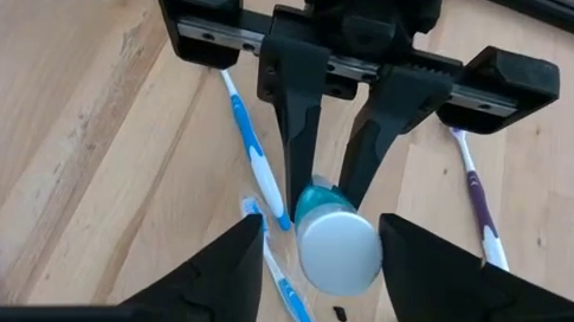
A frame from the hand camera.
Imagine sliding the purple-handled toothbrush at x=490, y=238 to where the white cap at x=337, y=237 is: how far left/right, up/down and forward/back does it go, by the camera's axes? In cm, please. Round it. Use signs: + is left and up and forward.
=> 16, 4, -22
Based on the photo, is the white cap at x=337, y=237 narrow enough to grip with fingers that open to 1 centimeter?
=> No.
